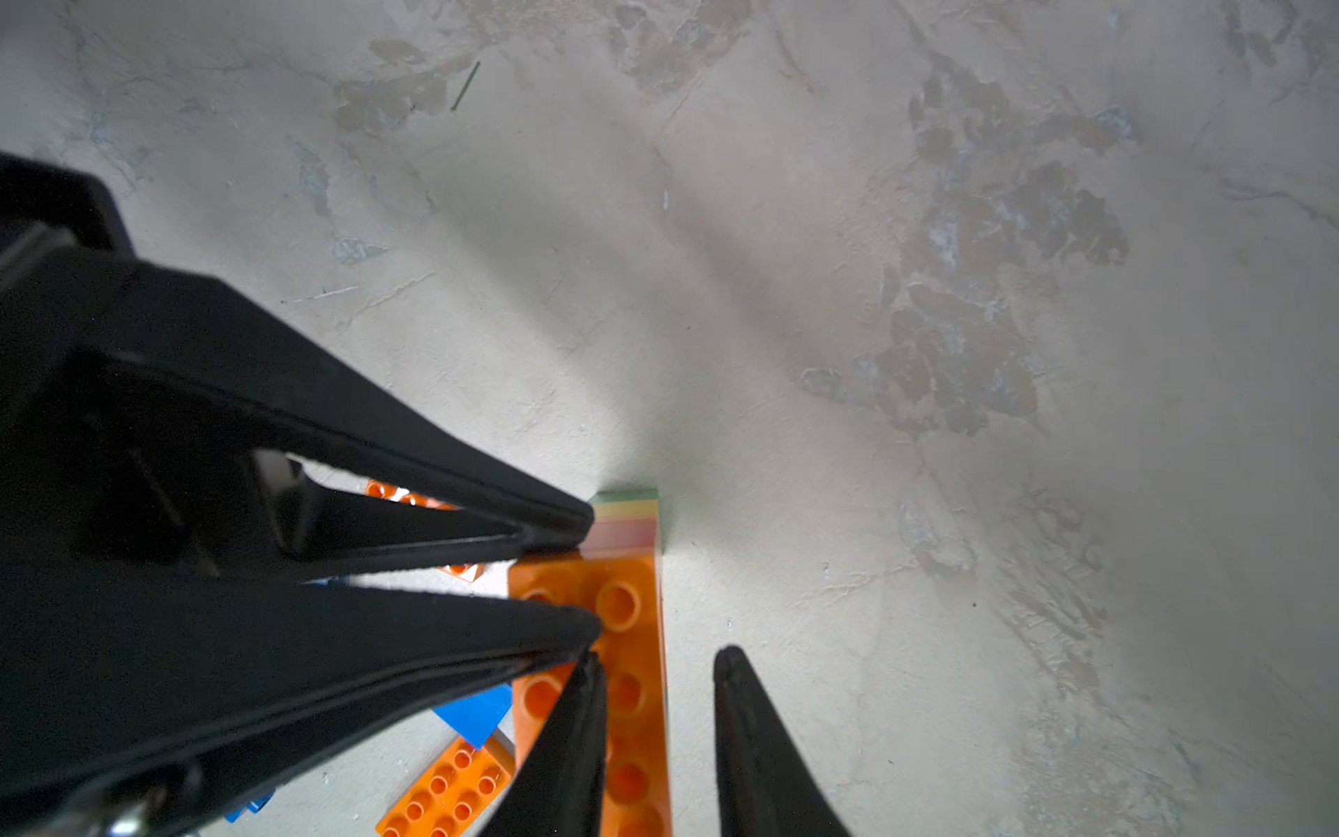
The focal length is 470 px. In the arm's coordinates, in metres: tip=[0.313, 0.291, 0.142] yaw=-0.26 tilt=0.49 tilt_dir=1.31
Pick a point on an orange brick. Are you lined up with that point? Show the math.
Orange brick: pixel (467, 777)
Going straight down, the gripper lands at: (664, 666)
Gap right in the image: about -0.094 m
Gap up in the image: about -0.111 m
Image right, in the arm's axes = (cos(yaw), sin(yaw)) = (cos(-0.26), sin(-0.26)) = (0.966, -0.257)
Image up, in the arm's axes = (-sin(yaw), cos(yaw)) = (0.257, 0.966)
Move = gap right * image right + gap up * image up = -0.094 * (0.966, -0.257) + (-0.111) * (0.257, 0.966) = (-0.119, -0.083) m
New position = tip + move = (0.313, 0.291) + (-0.119, -0.083) = (0.194, 0.208) m
Distance to move = sqrt((-0.119)^2 + (-0.083)^2) = 0.145 m
Lined up (within 0.02 m)? 0.145 >= 0.02, so no
